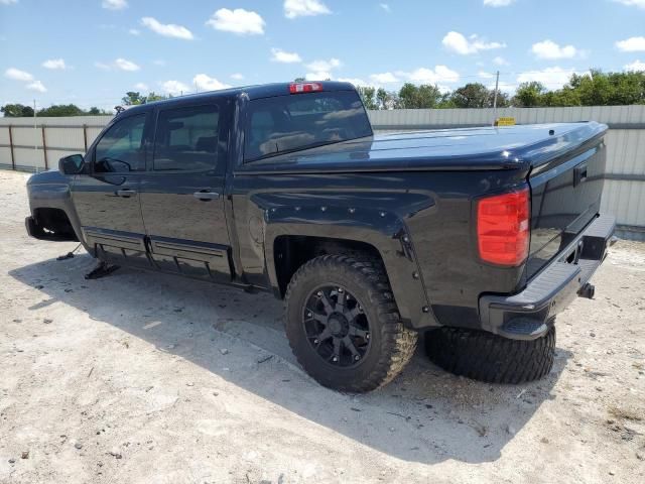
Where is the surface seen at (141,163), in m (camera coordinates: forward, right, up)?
(4.43, -1.53, 0.66)

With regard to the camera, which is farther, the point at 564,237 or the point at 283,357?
the point at 283,357

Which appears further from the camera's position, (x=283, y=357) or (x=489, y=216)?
(x=283, y=357)

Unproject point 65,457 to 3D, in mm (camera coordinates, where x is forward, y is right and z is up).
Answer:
(2715, -1331, -1112)

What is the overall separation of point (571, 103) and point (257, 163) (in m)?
39.5

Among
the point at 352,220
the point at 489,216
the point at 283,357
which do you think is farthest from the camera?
the point at 283,357

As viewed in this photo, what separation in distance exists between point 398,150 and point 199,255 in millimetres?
1797

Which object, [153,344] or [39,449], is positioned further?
[153,344]

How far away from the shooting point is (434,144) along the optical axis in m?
3.26

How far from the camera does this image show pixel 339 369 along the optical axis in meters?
3.24

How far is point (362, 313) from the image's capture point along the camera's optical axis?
122 inches

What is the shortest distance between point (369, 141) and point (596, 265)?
73.2 inches

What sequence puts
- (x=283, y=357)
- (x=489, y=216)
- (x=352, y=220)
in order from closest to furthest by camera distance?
(x=489, y=216) < (x=352, y=220) < (x=283, y=357)

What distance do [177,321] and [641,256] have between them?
5894 millimetres

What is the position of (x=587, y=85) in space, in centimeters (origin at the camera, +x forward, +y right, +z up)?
(3934, 1981, 1174)

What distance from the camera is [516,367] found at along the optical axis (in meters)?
3.26

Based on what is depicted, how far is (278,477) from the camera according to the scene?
8.29 ft

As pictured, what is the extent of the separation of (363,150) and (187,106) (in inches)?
60.3

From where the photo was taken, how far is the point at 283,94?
407cm

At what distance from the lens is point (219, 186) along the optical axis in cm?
371

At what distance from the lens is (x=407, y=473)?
2.56 m

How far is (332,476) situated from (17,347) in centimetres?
284

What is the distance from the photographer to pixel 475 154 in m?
2.52
